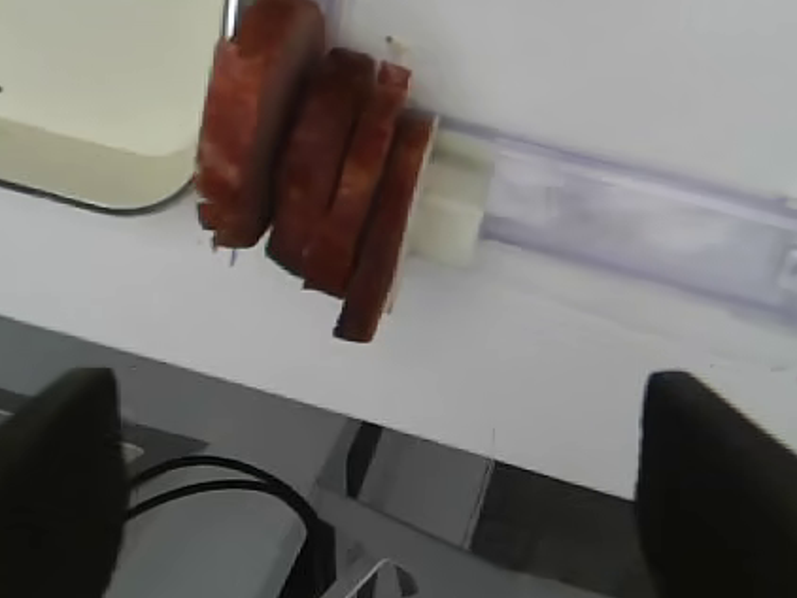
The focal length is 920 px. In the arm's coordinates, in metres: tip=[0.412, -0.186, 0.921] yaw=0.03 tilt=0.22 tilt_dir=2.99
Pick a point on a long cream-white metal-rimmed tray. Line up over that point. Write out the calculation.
Long cream-white metal-rimmed tray: at (72, 19)
Where the gripper would land: (497, 129)
Gap right in the image ≈ -0.124 m
Gap up in the image ≈ 0.027 m
Image right, in the arm's axes = (cos(yaw), sin(yaw)) = (cos(0.03), sin(0.03)) = (1.000, 0.030)
Image up, in the arm's axes = (-sin(yaw), cos(yaw)) = (-0.030, 1.000)
Move = gap right · image right + gap up · image up = -0.124 · (1.000, 0.030) + 0.027 · (-0.030, 1.000) = (-0.125, 0.023) m
New position = tip + move = (0.412, -0.186) + (-0.125, 0.023) = (0.287, -0.163) m
Length of the move = √((-0.125)² + 0.023²) = 0.127 m
Lined up before the move (within 0.02 m)? 0.127 ≥ 0.02, so no
